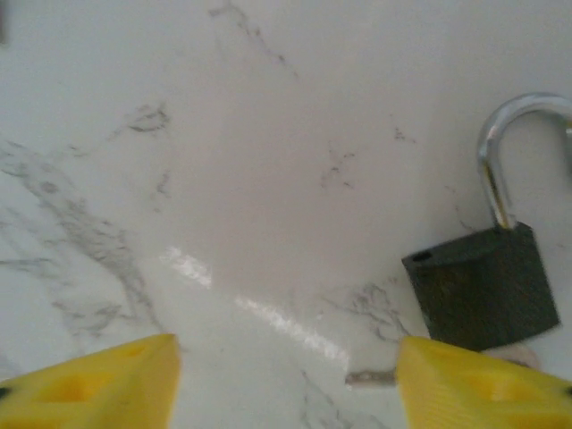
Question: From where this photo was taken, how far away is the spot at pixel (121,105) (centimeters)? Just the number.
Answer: 10.6

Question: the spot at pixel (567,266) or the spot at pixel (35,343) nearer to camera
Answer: spot at pixel (567,266)

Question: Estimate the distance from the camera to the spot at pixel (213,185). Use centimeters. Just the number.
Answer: 10.7

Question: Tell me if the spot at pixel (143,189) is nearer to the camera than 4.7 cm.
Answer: no

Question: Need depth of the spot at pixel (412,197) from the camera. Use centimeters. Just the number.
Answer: 9.7

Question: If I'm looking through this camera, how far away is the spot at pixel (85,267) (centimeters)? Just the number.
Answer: 12.2

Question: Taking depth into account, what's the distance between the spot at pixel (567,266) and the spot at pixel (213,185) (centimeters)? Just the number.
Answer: 10.2

